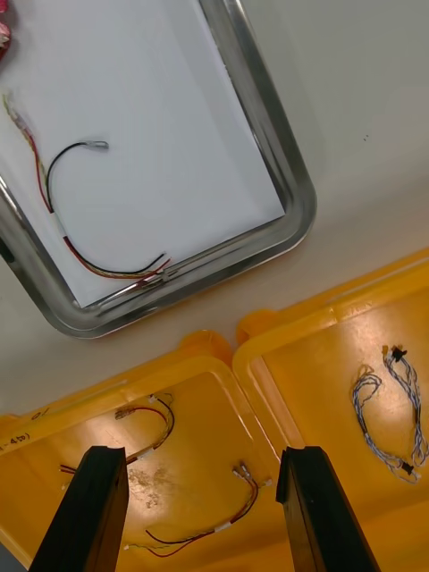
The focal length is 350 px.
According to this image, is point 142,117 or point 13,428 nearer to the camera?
point 142,117

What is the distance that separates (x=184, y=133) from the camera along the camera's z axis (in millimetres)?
289

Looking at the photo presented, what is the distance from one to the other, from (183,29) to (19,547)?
51.5cm

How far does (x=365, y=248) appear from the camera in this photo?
12.60 inches

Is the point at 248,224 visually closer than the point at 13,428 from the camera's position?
Yes

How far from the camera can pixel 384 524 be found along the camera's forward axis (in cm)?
41.8

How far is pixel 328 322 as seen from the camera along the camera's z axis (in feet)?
0.89

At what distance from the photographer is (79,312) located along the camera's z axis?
33.7cm

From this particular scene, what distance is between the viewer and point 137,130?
11.37 inches

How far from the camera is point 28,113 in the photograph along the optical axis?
287mm

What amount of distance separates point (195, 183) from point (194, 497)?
0.36m

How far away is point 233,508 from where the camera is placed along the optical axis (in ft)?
1.40

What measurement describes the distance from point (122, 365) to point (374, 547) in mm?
359

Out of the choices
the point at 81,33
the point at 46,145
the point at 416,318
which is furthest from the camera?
the point at 416,318

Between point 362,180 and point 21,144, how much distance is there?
11.49 inches

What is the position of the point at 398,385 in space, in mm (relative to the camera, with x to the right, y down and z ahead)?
(197, 103, 361)

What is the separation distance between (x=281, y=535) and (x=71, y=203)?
46.1 centimetres

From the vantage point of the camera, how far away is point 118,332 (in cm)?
35.6

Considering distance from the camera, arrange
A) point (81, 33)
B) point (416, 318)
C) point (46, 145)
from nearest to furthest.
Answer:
point (81, 33) → point (46, 145) → point (416, 318)

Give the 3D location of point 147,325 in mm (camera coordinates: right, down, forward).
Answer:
(-60, 40, 353)

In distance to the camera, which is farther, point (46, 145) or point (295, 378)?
point (295, 378)

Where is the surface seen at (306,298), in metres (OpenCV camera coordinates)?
(0.095, 0.013, 0.338)

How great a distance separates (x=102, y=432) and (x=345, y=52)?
429 mm
